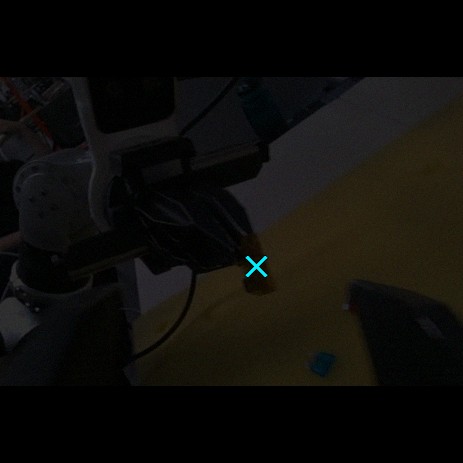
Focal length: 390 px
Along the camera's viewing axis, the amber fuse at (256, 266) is 12 cm out.
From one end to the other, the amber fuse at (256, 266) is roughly 2 cm.
